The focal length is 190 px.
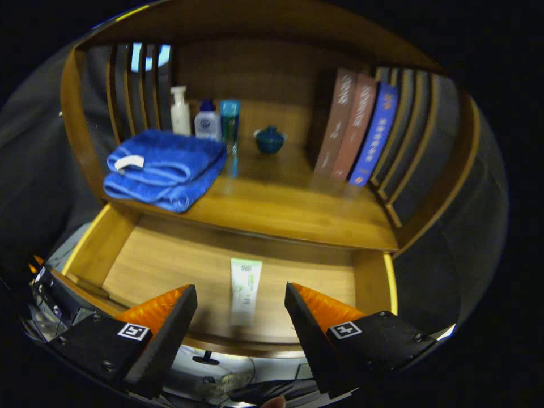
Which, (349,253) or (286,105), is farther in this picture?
(286,105)

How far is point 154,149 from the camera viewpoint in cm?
25.5

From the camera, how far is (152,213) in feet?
0.79

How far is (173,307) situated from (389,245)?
30.3 centimetres

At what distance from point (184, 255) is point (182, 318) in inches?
9.69

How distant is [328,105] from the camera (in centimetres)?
29.0

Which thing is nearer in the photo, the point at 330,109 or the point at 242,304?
the point at 242,304

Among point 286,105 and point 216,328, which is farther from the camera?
point 286,105

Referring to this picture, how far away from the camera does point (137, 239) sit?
1.004ft

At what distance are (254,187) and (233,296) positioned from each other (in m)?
0.21

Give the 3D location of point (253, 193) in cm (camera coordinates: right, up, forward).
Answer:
(-3.0, 2.0, 30.2)

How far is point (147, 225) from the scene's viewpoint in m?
0.34

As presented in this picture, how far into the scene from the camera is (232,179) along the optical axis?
12.74 inches

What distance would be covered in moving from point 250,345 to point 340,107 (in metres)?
0.47

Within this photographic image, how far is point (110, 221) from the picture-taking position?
0.797 feet

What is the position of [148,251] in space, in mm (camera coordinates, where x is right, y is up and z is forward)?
(-238, -107, 292)

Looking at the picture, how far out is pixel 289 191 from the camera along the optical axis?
32.1 cm

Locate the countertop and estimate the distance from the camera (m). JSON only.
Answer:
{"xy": [284, 209], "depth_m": 0.282}
